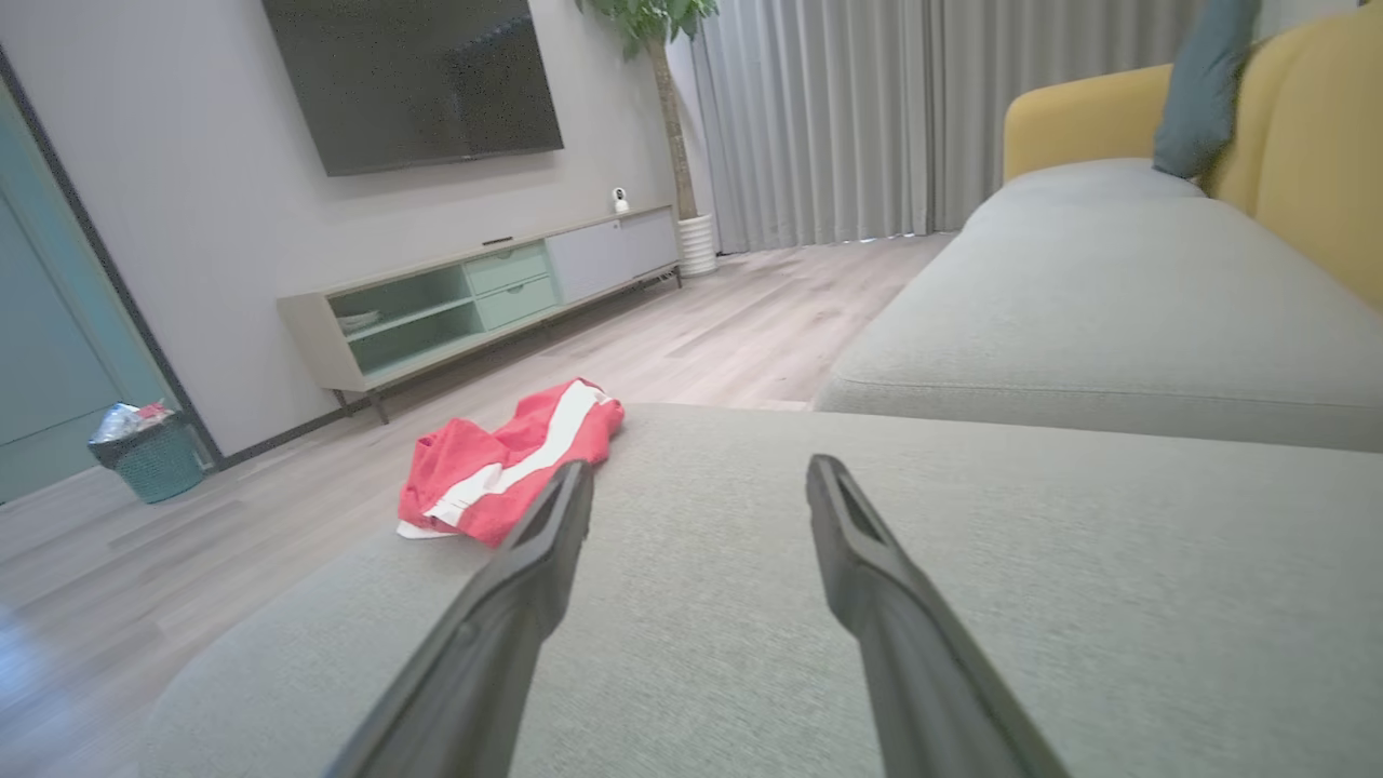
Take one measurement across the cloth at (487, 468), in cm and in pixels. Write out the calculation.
Actual span ≈ 21.1 cm
Opposite edges: (404, 536), (592, 384)
Span in pixels = sqrt((592 - 404)^2 + (536 - 384)^2) = 242 px
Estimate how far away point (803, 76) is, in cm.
339.0
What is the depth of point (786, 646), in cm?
23.6
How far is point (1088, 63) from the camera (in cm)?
262.7
